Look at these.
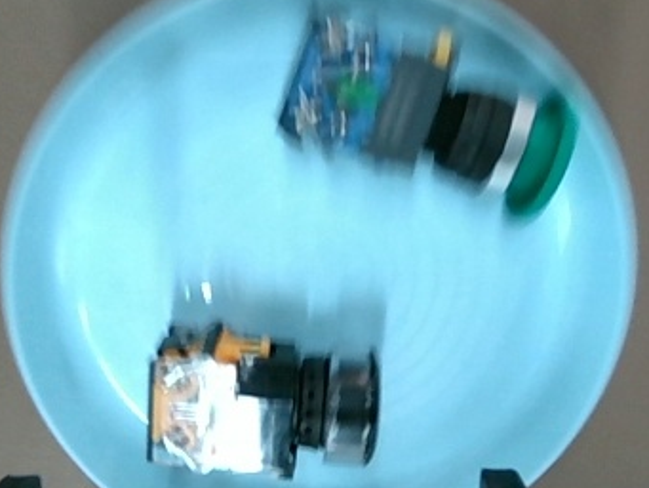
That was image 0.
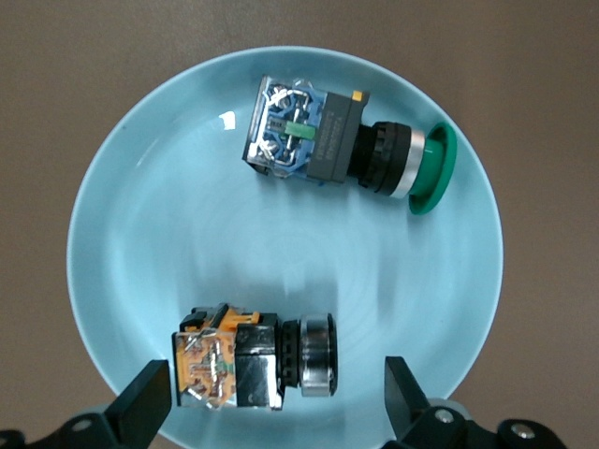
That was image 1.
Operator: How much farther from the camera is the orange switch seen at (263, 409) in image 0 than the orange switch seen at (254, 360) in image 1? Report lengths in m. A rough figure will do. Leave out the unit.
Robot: 0.07
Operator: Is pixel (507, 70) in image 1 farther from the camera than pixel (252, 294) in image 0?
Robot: No.
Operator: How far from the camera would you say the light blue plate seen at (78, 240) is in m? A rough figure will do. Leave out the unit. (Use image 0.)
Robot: 0.22
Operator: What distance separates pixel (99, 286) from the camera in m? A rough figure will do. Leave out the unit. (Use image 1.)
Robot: 0.16
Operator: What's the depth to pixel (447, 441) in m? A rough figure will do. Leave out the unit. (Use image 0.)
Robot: 0.25
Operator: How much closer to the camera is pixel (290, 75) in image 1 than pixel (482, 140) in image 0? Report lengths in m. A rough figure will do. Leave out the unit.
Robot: 0.05
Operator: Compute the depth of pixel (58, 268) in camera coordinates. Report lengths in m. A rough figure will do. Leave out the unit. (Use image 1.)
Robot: 0.17
